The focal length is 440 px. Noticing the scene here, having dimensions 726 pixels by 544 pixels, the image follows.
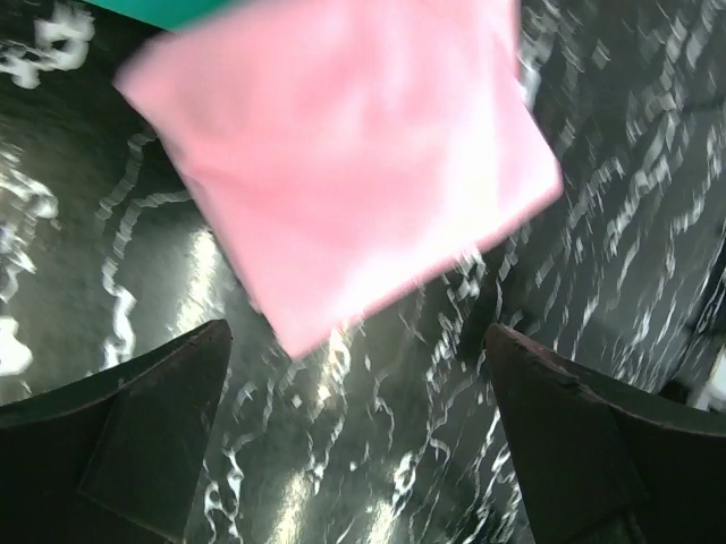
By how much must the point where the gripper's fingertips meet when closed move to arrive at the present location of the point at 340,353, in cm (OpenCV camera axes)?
(-1.5, 3.6, 17.1)

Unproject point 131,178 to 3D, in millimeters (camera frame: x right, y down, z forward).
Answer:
(-119, -50, 223)

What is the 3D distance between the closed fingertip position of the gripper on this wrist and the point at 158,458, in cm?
7.3

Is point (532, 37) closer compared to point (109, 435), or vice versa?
point (109, 435)

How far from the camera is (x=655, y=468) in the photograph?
7.2cm

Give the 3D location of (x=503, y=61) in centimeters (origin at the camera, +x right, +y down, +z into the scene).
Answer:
(8.4, -13.1, 26.7)

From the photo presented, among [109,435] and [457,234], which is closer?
[109,435]

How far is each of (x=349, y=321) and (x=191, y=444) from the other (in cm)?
20.6

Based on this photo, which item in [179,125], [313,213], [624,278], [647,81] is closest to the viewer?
[179,125]

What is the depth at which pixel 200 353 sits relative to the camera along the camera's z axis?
11.7 cm

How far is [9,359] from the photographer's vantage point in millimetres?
220

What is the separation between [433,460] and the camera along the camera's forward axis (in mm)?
409

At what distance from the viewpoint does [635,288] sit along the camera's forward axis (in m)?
0.494

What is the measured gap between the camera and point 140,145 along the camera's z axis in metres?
0.220

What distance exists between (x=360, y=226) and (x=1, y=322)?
0.184 metres

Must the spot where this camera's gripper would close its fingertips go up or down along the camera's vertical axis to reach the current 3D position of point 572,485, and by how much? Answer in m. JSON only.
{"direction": "down", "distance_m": 0.027}

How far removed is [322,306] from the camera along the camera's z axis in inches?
9.91

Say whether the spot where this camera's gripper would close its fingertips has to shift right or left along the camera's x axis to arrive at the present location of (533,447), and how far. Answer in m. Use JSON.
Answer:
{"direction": "right", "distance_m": 0.047}

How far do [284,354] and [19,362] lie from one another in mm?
143

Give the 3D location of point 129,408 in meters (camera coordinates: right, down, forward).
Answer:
(-0.043, 0.024, 0.080)

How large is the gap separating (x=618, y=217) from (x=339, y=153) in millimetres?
341

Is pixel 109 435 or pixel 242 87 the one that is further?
pixel 242 87

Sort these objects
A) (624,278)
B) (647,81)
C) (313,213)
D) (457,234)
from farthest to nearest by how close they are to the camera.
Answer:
(624,278) > (647,81) > (457,234) > (313,213)

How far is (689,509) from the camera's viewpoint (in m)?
0.066

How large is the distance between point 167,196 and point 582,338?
1.400ft

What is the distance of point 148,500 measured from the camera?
88mm

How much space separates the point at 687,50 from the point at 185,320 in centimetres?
50.0
